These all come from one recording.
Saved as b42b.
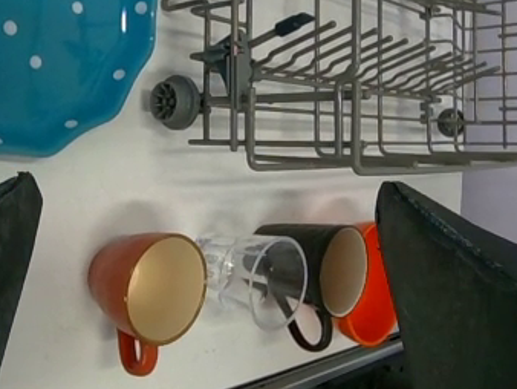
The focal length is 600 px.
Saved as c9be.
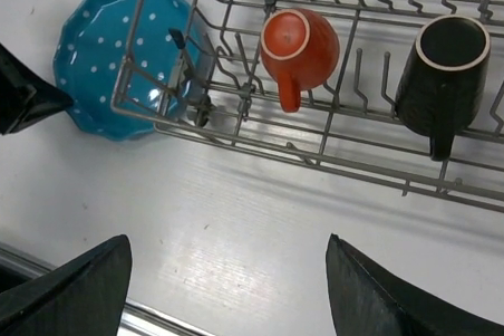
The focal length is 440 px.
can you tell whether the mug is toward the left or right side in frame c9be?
right
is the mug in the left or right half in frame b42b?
left
